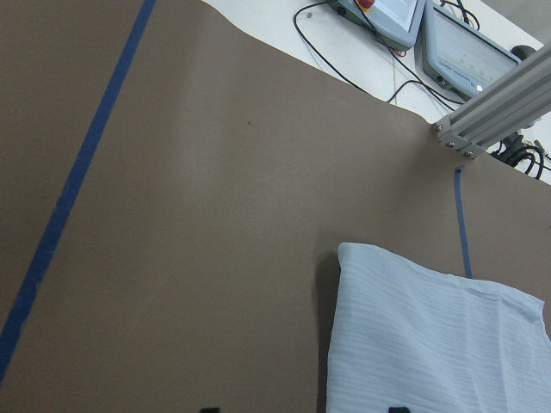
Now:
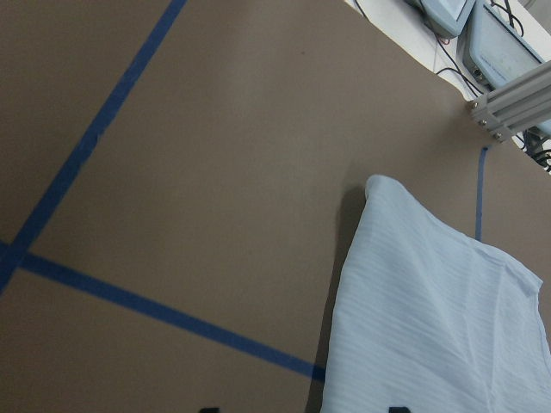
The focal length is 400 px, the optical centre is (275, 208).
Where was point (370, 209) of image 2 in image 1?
[345, 285]
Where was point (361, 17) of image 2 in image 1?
[304, 64]
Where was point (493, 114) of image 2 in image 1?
[459, 134]
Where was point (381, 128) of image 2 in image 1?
[345, 181]
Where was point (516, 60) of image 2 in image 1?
[477, 55]
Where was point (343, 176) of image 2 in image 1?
[311, 249]
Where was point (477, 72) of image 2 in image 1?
[439, 78]
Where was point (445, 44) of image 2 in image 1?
[402, 56]
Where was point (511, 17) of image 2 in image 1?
[464, 12]
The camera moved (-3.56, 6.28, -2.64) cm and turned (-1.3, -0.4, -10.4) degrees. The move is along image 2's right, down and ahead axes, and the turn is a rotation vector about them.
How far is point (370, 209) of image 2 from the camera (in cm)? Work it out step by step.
Same point in image 1: (345, 285)
Lens distortion: small
With the camera's turn undone = (345, 285) rotated by (1.3, 0.4, 10.4) degrees = (333, 287)
Shift in y = 287 - 209 = 78 px
Pixels from centre = 287 - 208 = 79 px
Depth = (focal length × move down - pixels from centre × move ahead) / shift = (400 × 6.28 - 79 × (-2.64)) / 78 = (2512 - (-208.56)) / 78 = 2720.56 / 78 = 34.9 cm
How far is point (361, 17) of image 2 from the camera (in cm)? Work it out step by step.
Same point in image 1: (304, 64)
Lens distortion: small
With the camera's turn undone = (304, 64) rotated by (1.3, 0.4, 10.4) degrees = (334, 62)
Shift in y = 62 - 17 = 45 px
Pixels from centre = 62 - 208 = -146 px
Depth = (focal length × move down - pixels from centre × move ahead) / shift = (400 × 6.28 - (-146) × (-2.64)) / 45 = (2512 - 385.44) / 45 = 2126.56 / 45 = 47.3 cm
